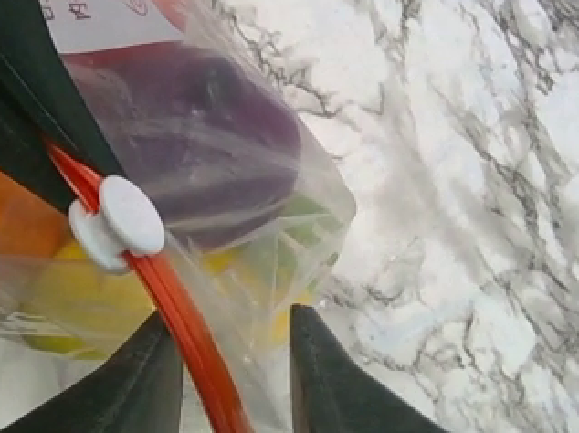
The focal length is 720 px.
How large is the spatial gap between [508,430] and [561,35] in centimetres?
23.0

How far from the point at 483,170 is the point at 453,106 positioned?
1.54 inches

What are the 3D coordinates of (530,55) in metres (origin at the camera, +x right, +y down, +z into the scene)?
(0.140, -0.093, 0.422)

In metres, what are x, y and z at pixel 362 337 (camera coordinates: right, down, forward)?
(0.037, 0.061, 0.365)

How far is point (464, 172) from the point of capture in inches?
15.63

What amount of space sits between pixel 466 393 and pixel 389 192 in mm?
112

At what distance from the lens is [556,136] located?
0.415 m

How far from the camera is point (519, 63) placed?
0.419 meters

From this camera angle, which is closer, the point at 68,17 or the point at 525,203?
the point at 68,17

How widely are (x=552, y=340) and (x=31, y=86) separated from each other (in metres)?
0.341

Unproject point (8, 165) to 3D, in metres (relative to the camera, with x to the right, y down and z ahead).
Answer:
(-0.048, -0.009, 0.121)

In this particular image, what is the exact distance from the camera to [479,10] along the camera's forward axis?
0.421 meters

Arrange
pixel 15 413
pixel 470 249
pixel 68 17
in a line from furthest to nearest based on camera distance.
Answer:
1. pixel 470 249
2. pixel 15 413
3. pixel 68 17

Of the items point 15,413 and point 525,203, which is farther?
point 525,203

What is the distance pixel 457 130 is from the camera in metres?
0.401

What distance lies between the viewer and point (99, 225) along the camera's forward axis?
0.125 m

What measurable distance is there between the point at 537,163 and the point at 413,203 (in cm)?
8.0

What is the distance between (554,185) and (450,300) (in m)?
0.094

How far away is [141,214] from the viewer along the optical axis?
0.127m

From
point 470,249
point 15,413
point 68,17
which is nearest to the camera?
point 68,17

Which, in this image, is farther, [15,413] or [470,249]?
[470,249]

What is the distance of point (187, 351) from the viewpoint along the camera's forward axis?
0.129 meters

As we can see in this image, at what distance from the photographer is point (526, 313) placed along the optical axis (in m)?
0.388
